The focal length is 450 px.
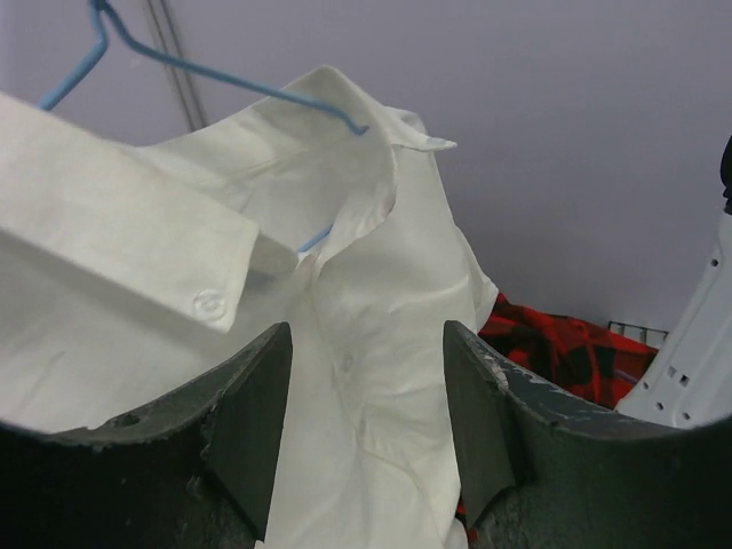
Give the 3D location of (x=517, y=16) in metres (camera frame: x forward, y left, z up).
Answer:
(0.534, -0.175, 0.311)

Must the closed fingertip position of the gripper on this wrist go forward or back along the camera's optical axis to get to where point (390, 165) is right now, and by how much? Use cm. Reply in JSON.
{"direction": "forward", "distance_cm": 11.0}

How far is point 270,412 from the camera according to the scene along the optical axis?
0.376 ft

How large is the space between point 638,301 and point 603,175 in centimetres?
20.7

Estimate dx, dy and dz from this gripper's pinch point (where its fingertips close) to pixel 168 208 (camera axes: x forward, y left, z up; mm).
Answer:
(14, 73, 43)

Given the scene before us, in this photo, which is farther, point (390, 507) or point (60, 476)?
point (390, 507)

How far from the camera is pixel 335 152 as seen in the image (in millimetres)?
277

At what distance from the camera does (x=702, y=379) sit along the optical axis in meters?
0.318

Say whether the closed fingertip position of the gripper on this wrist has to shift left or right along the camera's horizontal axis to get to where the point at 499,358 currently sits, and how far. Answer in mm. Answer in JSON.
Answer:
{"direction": "right", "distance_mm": 33}

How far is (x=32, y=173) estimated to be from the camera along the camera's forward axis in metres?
0.140

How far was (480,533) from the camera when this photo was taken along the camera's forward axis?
0.099 meters

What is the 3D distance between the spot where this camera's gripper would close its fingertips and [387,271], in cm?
16.1

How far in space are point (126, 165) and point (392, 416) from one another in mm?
264

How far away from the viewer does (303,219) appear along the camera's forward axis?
288 mm

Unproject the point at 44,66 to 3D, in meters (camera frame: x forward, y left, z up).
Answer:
(0.597, 0.445, 0.280)

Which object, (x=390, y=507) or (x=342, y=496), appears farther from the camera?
(x=390, y=507)

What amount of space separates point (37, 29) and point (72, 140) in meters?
0.623

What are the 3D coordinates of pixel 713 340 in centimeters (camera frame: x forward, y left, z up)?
(31.0, -23.9, -4.7)

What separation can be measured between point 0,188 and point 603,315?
2.425 ft

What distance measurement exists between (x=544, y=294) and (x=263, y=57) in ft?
1.947

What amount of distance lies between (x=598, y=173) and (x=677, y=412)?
0.354 meters

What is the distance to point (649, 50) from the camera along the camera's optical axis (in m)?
0.496

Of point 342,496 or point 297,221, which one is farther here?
point 342,496

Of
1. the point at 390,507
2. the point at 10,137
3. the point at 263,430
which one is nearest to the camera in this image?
the point at 263,430

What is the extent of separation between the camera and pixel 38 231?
13.9 cm

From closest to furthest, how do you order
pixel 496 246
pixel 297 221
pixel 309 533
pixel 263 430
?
pixel 263 430 < pixel 297 221 < pixel 309 533 < pixel 496 246

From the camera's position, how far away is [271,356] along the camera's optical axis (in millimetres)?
117
